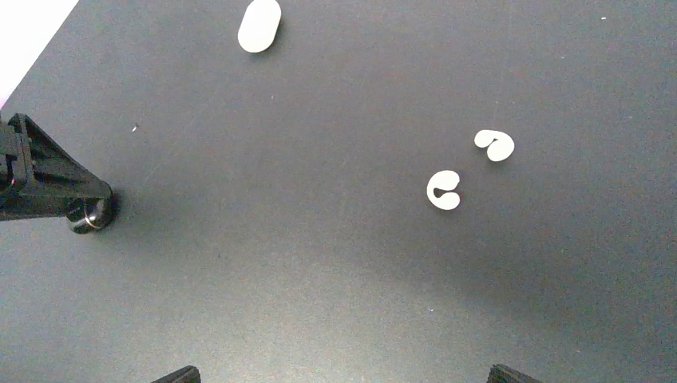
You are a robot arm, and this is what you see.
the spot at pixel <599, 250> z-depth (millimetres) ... 217
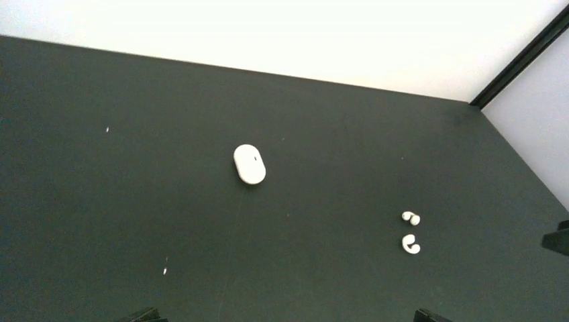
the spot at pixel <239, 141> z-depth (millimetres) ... 474
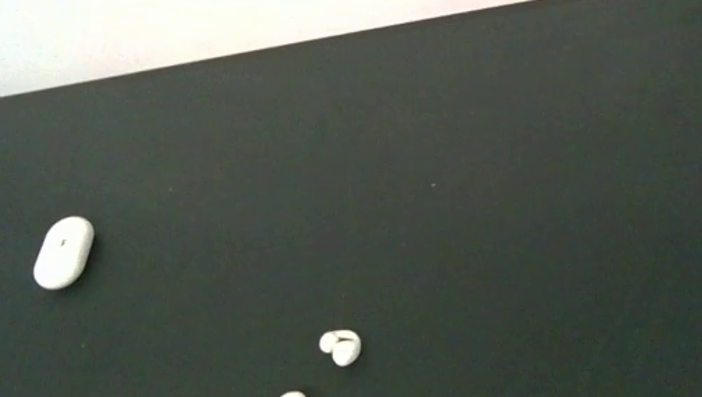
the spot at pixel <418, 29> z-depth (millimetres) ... 609
